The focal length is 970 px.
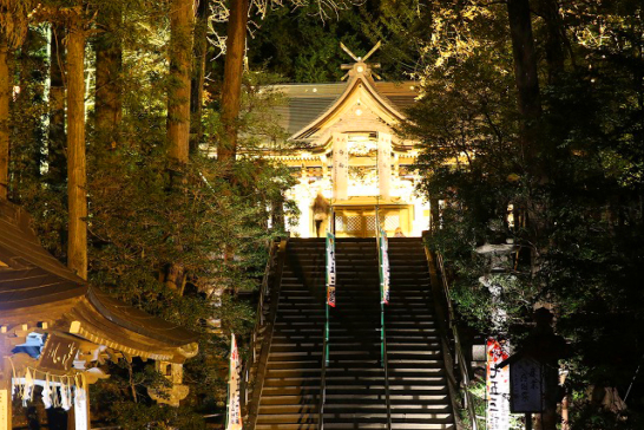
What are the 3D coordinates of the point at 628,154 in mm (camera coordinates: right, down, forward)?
(3195, -631, 10148)

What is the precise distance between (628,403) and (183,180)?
26.4ft

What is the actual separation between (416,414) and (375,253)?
818 cm

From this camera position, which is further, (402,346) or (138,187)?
(402,346)

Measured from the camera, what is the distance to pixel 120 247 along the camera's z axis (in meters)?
14.8

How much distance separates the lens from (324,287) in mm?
22995

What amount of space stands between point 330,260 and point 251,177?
13.6 ft

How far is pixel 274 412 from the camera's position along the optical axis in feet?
57.0

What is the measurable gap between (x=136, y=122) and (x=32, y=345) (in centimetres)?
683

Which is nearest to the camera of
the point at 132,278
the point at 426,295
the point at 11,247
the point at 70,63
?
the point at 11,247

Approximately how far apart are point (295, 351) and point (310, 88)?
1824cm

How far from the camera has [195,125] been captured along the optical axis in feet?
61.6

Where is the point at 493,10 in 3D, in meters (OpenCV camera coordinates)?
(3.29, -3.91, 18.73)

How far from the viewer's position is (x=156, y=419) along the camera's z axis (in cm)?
1382

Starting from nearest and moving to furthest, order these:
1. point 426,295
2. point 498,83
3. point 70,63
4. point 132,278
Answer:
point 70,63 < point 132,278 < point 498,83 < point 426,295

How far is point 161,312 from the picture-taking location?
579 inches

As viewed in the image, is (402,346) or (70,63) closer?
(70,63)

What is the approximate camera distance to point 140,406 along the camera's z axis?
45.5 ft

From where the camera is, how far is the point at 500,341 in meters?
12.2

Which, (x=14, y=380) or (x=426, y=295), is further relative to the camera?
(x=426, y=295)

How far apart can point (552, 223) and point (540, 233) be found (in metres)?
0.63

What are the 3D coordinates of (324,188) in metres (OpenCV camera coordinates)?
(0.10, -0.87, 32.06)

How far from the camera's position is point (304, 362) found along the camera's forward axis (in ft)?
62.4
